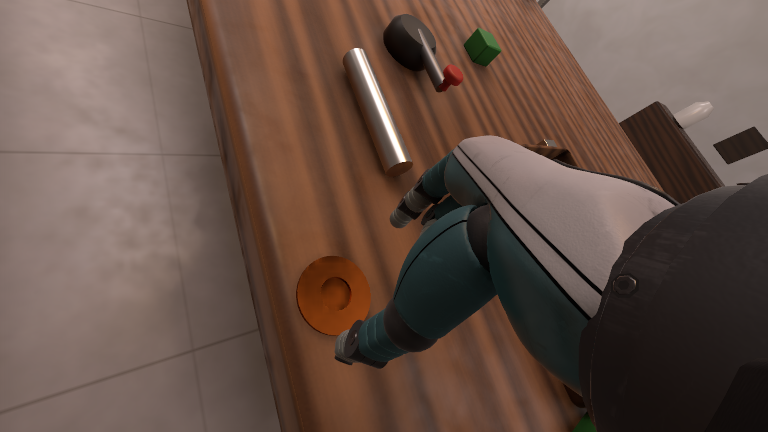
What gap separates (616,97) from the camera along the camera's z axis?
3782mm

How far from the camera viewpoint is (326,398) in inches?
7.29

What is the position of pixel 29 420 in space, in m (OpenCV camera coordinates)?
(-0.704, 0.406, 0.599)

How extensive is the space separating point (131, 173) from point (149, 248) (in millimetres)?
239

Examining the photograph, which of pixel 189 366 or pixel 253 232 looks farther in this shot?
pixel 189 366

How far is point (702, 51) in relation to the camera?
3.178 m

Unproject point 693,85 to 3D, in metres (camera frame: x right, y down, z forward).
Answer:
(3.340, -1.408, 3.254)

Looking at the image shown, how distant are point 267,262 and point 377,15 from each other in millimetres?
394

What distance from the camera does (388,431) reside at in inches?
7.72

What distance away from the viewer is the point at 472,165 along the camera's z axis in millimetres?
108

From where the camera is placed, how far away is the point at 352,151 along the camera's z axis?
0.287m

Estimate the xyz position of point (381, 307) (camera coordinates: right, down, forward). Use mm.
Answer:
(-2, 70, 232)

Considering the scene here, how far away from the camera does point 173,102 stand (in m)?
1.036

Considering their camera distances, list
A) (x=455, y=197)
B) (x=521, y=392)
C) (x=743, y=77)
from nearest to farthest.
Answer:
(x=455, y=197), (x=521, y=392), (x=743, y=77)

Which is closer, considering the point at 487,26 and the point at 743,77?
the point at 487,26

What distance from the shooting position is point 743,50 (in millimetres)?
2966

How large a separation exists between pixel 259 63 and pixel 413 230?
0.207 metres

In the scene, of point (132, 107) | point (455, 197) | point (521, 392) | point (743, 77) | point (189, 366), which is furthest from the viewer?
point (743, 77)

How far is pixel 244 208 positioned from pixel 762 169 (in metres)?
4.705

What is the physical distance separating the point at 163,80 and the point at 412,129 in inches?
44.29

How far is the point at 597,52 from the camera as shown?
3.887m

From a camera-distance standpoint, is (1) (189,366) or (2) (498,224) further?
(1) (189,366)

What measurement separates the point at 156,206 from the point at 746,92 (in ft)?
16.016
